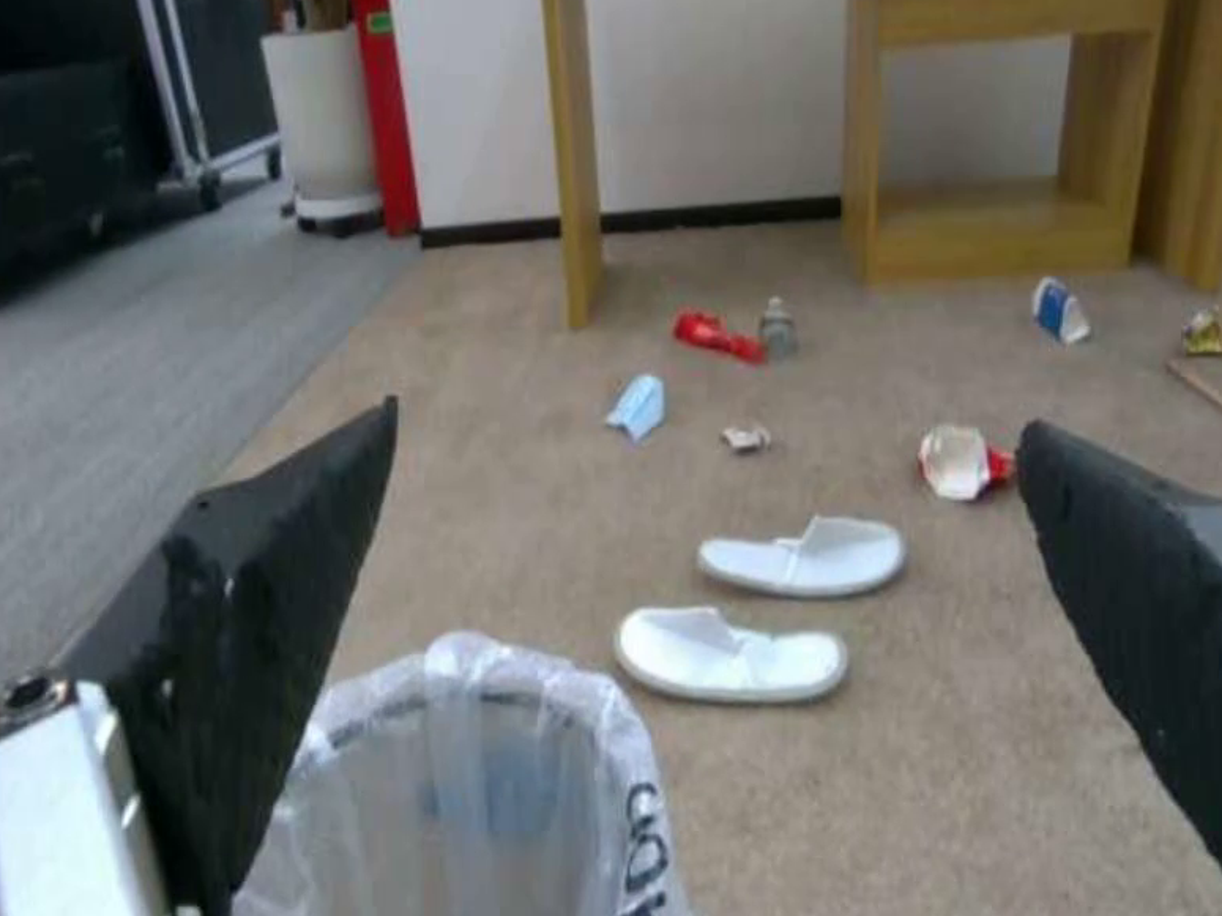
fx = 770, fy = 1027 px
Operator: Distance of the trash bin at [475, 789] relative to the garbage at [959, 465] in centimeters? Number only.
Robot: 80.5
